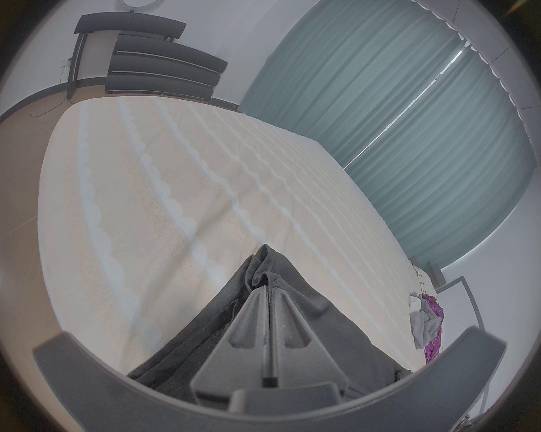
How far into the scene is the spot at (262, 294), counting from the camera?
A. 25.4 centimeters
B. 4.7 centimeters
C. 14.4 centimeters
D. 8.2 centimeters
D

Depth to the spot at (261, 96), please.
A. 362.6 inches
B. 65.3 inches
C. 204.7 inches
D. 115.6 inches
B

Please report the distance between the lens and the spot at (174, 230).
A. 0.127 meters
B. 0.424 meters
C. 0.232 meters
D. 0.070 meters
A

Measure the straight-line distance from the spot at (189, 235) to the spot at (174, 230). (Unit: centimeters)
1.5 centimeters

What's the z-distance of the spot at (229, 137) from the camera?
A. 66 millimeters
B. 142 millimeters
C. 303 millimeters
C

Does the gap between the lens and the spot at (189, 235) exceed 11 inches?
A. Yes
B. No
B

